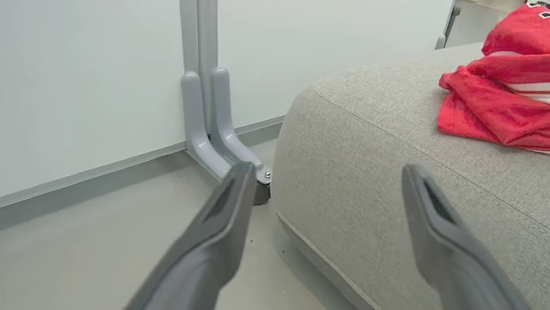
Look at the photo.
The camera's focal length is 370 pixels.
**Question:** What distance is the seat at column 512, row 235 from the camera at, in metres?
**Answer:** 0.309

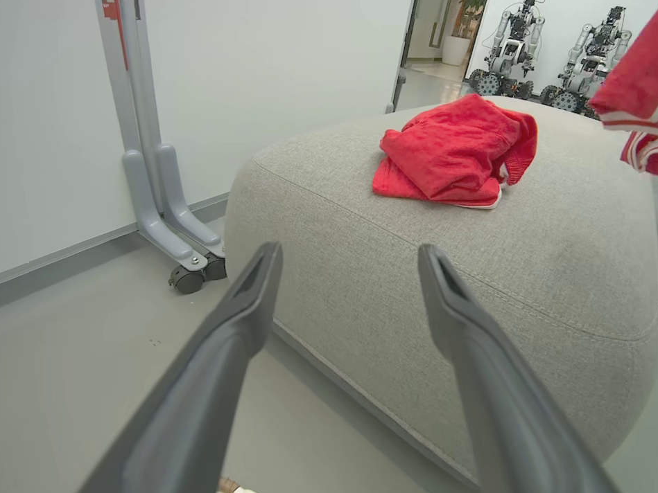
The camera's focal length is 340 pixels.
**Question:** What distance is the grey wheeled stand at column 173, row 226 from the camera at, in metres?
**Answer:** 0.765

